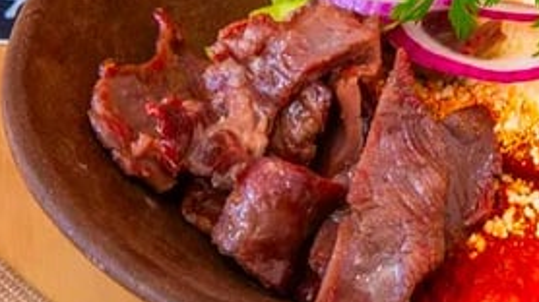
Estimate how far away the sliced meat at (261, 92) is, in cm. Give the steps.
Edges: (188, 164), (380, 25)
Physical size ≈ 6.3 cm
Apparent size = √((380 - 188)² + (164 - 25)²) = 237 px
Focal length ≈ 2440 px
Distance from the camera = focal length · physical size / apparent size = 2440 · 6.3 / 237 = 64.9 cm
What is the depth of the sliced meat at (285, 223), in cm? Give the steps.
Edges: (304, 167), (243, 270)
Physical size ≈ 3.1 cm
Apparent size = √((304 - 243)² + (270 - 167)²) = 120 px
Distance from the camera = focal length · physical size / apparent size = 2440 · 3.1 / 120 = 63.0 cm
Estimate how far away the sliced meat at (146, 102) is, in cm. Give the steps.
Edges: (157, 11), (158, 193)
Physical size ≈ 4.8 cm
Apparent size = √((158 - 157)² + (193 - 11)²) = 182 px
Distance from the camera = focal length · physical size / apparent size = 2440 · 4.8 / 182 = 64.4 cm
